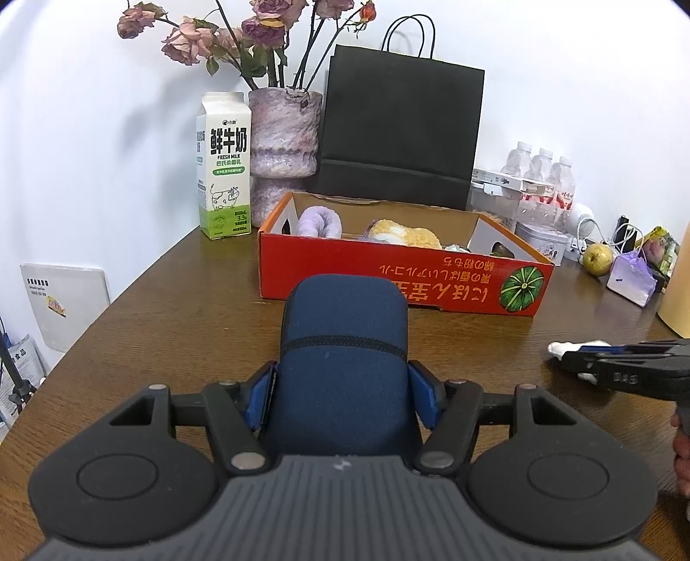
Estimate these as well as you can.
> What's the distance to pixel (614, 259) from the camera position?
480 mm
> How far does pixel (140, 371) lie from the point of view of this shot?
209 mm
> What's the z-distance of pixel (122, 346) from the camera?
230 mm
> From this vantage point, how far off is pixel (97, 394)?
177 mm
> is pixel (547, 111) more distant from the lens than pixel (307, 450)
Yes
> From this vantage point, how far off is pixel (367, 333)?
144 mm
